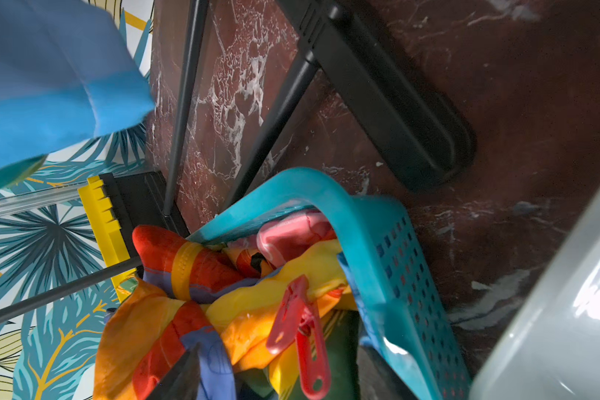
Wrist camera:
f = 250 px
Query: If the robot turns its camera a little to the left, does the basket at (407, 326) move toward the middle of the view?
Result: no
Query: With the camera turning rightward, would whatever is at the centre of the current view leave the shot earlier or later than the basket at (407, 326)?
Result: earlier
